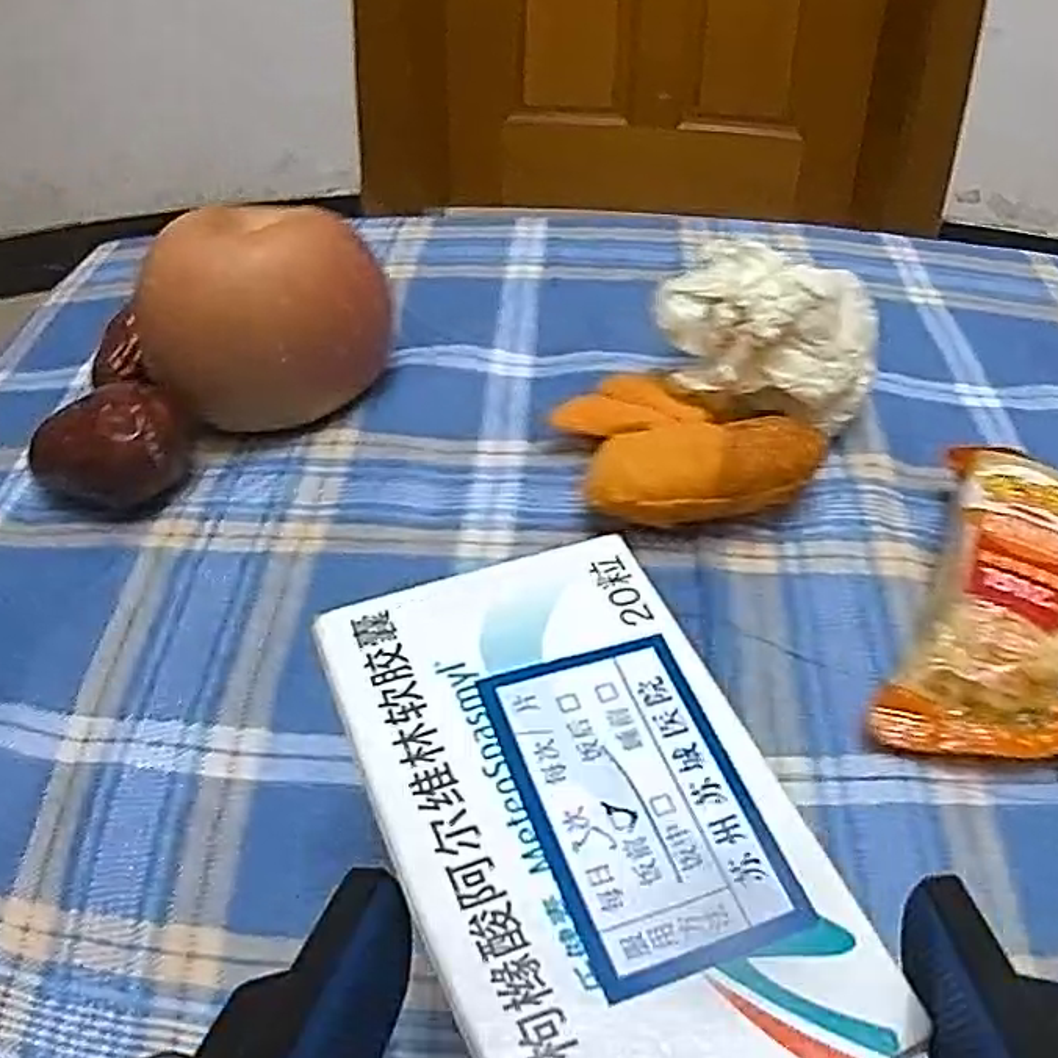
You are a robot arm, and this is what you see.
What is the maximum extent of the white cloth located at <769, 329>, in inches? Return JSON. Answer: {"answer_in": 2.4}
Compute the depth of the white cloth located at <769, 329> in camera coordinates. Measure in inches. Return JSON. Answer: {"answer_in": 9.2}
Which one's further back, the white box located at <656, 964> or the orange snack packet located at <994, 675>? Return JSON. Answer: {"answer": "orange snack packet"}
